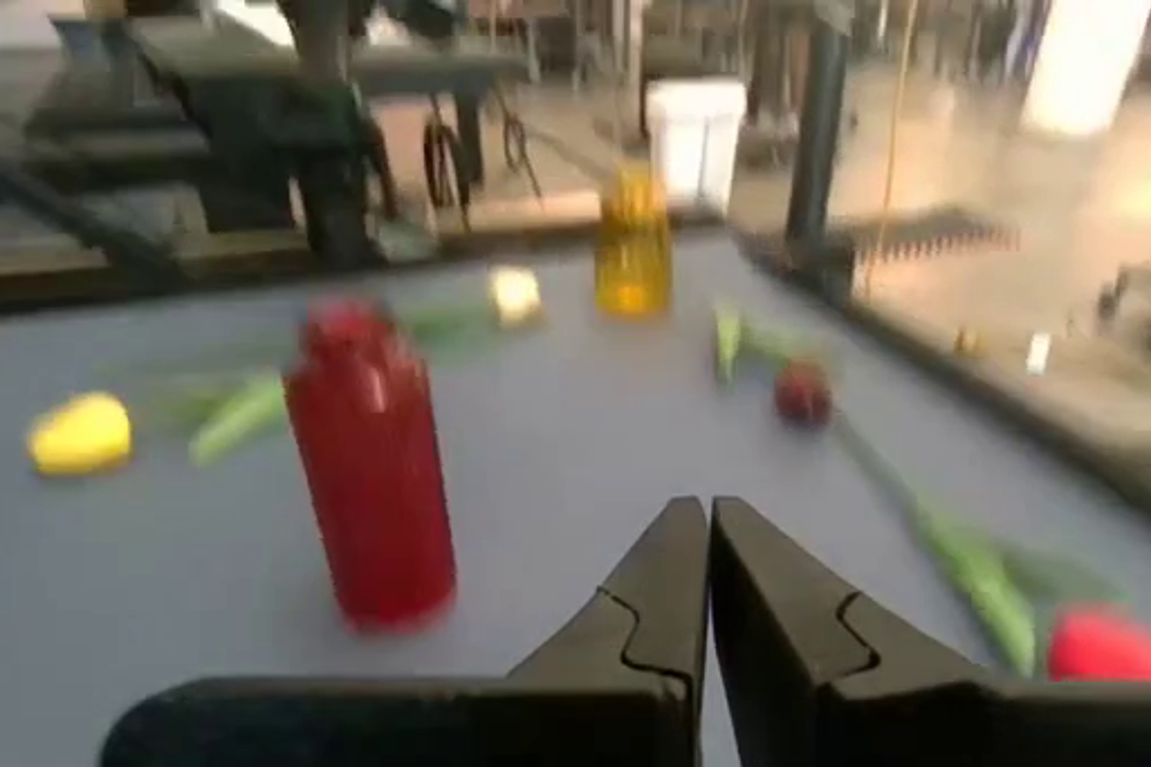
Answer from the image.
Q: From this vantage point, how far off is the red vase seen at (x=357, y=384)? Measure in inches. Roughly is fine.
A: 10 inches.
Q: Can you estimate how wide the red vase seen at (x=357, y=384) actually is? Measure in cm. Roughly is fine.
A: 5 centimetres.
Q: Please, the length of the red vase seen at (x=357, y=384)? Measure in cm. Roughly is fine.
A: 13 centimetres.
